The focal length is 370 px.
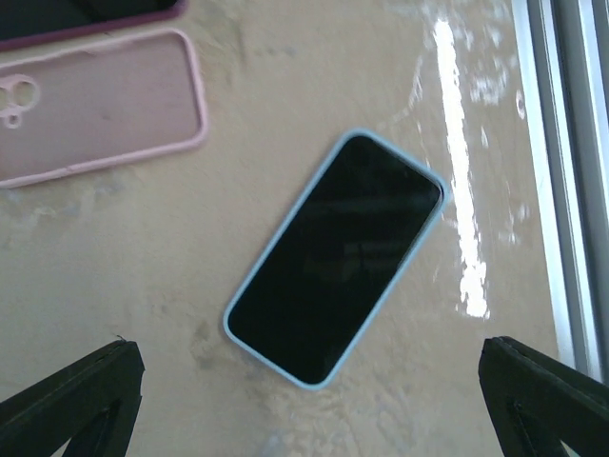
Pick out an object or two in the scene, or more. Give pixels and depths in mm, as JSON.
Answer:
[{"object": "phone", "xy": [338, 258], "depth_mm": 222}, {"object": "metal rail", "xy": [572, 143], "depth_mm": 236}]

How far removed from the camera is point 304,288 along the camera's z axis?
223 millimetres

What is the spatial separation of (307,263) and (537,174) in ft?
0.513

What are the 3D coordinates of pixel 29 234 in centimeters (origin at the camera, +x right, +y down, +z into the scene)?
(-18.0, 0.3, 24.0)

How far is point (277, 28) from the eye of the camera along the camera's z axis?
0.241 m

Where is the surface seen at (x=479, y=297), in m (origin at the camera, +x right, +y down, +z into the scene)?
(0.108, 0.042, 0.231)

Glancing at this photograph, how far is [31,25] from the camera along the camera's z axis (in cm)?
23.7

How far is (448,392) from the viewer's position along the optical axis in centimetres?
22.9

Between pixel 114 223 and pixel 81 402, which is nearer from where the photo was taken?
pixel 81 402

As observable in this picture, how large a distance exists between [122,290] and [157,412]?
0.264ft

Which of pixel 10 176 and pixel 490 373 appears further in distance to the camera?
pixel 10 176

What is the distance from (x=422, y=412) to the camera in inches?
9.03

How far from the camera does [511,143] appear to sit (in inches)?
9.22

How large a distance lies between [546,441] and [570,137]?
224 millimetres

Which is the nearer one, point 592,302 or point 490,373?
point 490,373

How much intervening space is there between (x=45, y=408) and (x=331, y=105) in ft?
0.708

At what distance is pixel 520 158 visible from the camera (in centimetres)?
23.4

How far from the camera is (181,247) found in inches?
9.33
